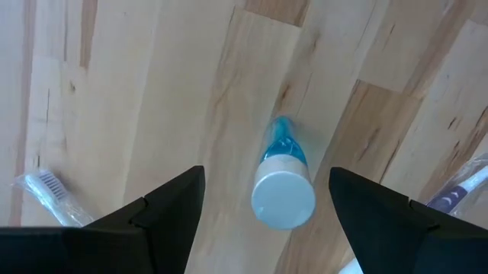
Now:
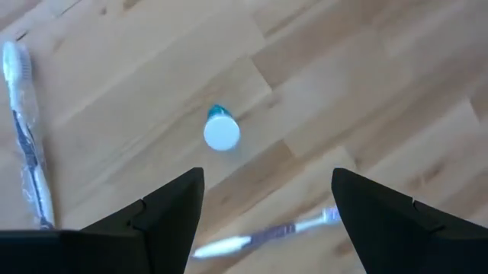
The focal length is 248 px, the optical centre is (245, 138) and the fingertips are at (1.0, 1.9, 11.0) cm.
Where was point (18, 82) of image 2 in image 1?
[59, 204]
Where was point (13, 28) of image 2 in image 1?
[28, 159]
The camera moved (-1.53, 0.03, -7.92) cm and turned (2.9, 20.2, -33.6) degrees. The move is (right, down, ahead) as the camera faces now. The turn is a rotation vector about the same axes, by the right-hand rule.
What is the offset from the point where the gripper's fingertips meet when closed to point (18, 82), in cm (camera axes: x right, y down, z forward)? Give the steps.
Match in image 1: (59, 204)
Lens distortion: small
With the camera's turn undone = (59, 204) rotated by (-2.9, -20.2, 33.6) degrees = (-150, 47)
Shift in x = -150 − 18 = -168 px
Pixels from centre = -150 − 245 = -395 px
Depth = (focal length × move right − pixels from centre × move ahead) ÷ shift = (248 × (-1.53) − (-395) × (-7.92)) ÷ (-168) = (-379.44 − 3128.4) ÷ (-168) = -3507.84 ÷ (-168) = 20.9 cm
Right of the camera ≈ -19.4 cm
Down from the camera ≈ -4.8 cm
From the fingertips = (right, down, depth) − fingertips = (-19.4, -4.8, 20.9) − (1.0, 1.9, 11.0) = (-20.4, -6.7, 9.9) cm
Would the fingertips close on that exact spot? no
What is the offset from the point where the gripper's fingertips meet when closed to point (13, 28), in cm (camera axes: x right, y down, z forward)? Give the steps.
Match in image 1: (28, 159)
Lens distortion: small
With the camera's turn undone = (28, 159) rotated by (-2.9, -20.2, 33.6) degrees = (-158, -38)
Shift in x = -158 − 13 = -171 px
Pixels from centre = -158 − 245 = -403 px
Depth = (focal length × move right − pixels from centre × move ahead) ÷ shift = (248 × (-1.53) − (-403) × (-7.92)) ÷ (-171) = (-379.44 − 3191.76) ÷ (-171) = -3571.2 ÷ (-171) = 20.9 cm
Right of the camera ≈ -19.8 cm
Down from the camera ≈ -9.4 cm
From the fingertips = (right, down, depth) − fingertips = (-19.8, -9.4, 20.9) − (1.0, 1.9, 11.0) = (-20.8, -11.3, 9.9) cm
Would the fingertips close on that exact spot? no
